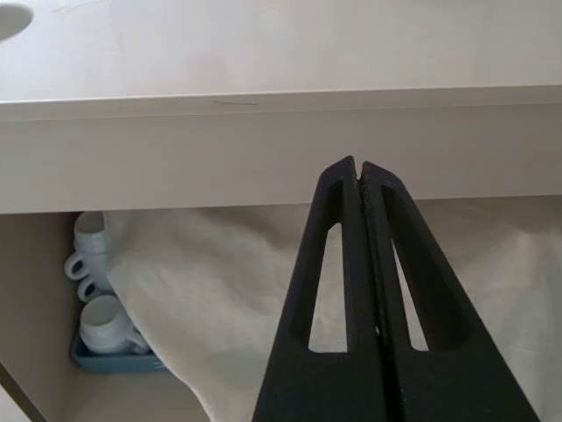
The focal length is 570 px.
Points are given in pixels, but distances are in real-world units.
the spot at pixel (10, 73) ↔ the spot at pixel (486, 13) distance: 34cm
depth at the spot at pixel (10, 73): 39cm
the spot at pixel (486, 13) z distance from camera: 42cm
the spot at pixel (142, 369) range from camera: 77cm
